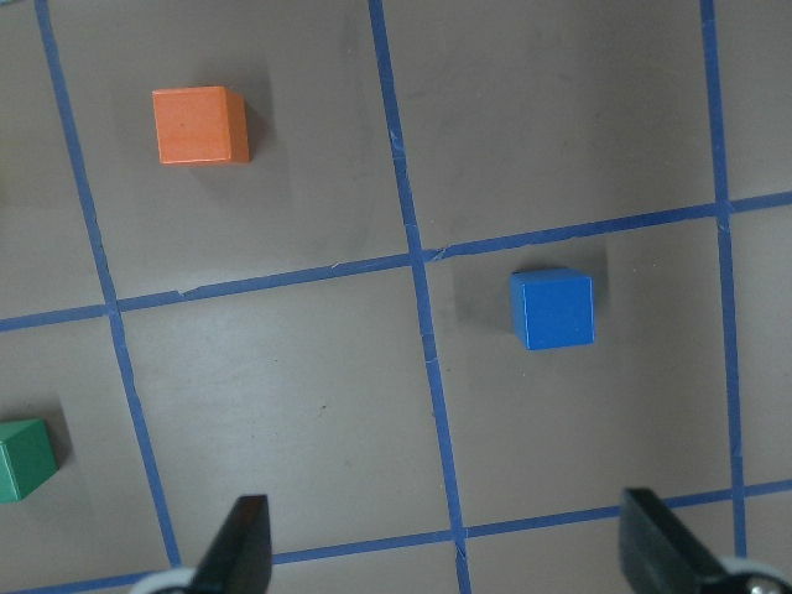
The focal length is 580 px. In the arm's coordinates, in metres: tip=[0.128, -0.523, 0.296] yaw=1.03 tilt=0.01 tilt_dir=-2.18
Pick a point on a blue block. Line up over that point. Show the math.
Blue block: pixel (551, 300)
Spot straight below the gripper: (419, 327)
Offset right in the picture ≈ 0.092 m
Offset up in the picture ≈ 0.026 m
Picture right, in the arm's axes = (cos(yaw), sin(yaw)) = (cos(1.03), sin(1.03)) = (0.515, 0.857)
Picture up, in the arm's axes = (-sin(yaw), cos(yaw)) = (-0.857, 0.515)
Move = offset right × picture right + offset up × picture up = 0.092 × (0.515, 0.857) + 0.026 × (-0.857, 0.515) = (0.025, 0.092) m
Target = tip + move = (0.128, -0.523) + (0.025, 0.092) = (0.153, -0.431) m
Distance to move = √(0.025² + 0.092²) = 0.095 m
Already lined up (within 0.02 m)? 0.095 ≥ 0.02, so no
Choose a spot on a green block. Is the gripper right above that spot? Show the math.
Green block: pixel (29, 464)
Spot straight below the gripper: (419, 327)
Offset right in the picture ≈ -0.310 m
Offset up in the picture ≈ -0.100 m
Picture right, in the arm's axes = (cos(yaw), sin(yaw)) = (cos(1.03), sin(1.03)) = (0.515, 0.857)
Picture up, in the arm's axes = (-sin(yaw), cos(yaw)) = (-0.857, 0.515)
Move = offset right × picture right + offset up × picture up = -0.310 × (0.515, 0.857) + (-0.100) × (-0.857, 0.515) = (-0.074, -0.317) m
Target = tip + move = (0.128, -0.523) + (-0.074, -0.317) = (0.054, -0.840) m
Distance to move = √((-0.074)² + (-0.317)²) = 0.326 m
Lined up (within 0.02 m)? 0.326 ≥ 0.02, so no
